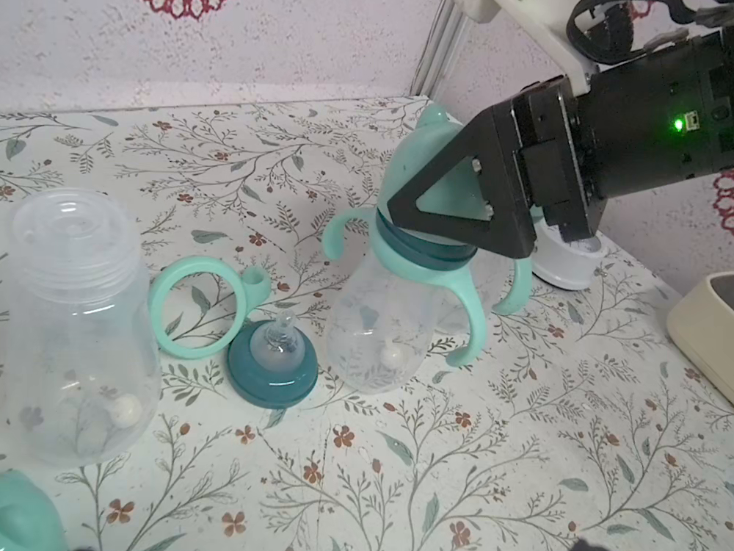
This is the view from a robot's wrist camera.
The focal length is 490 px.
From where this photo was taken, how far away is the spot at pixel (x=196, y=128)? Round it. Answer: About 55 centimeters
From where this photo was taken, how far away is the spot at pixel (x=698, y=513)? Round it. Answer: About 40 centimeters
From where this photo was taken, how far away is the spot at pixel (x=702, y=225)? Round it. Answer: About 66 centimeters
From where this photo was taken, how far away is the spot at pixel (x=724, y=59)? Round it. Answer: About 20 centimeters
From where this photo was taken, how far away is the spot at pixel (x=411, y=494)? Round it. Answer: About 33 centimeters
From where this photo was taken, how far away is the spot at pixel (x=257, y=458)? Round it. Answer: About 31 centimeters
